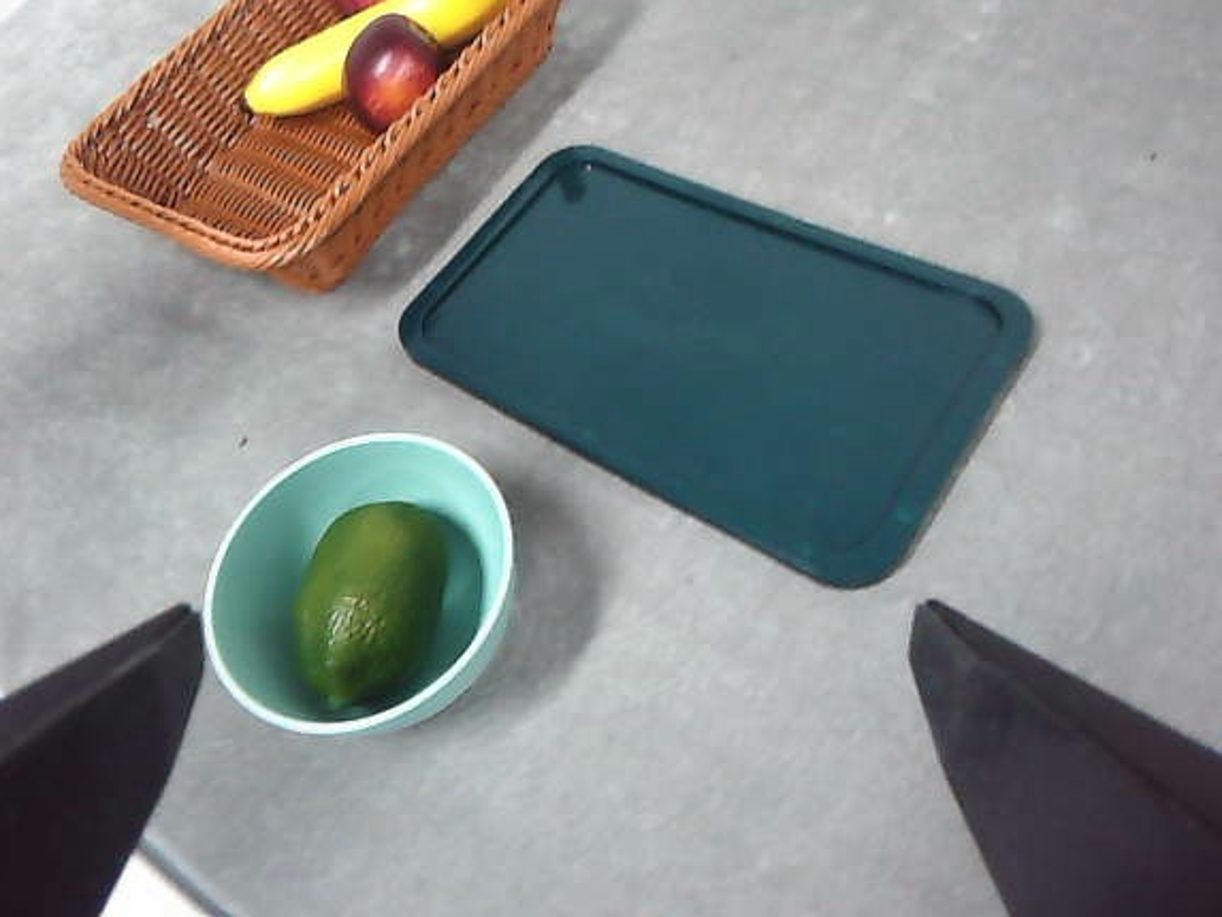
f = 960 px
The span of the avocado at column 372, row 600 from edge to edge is 5.4 centimeters.
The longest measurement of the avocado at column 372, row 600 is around 8.1 centimeters.
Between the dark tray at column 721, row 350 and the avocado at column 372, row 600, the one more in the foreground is the avocado.
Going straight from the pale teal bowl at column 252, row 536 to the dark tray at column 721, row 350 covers 22.0 centimeters.
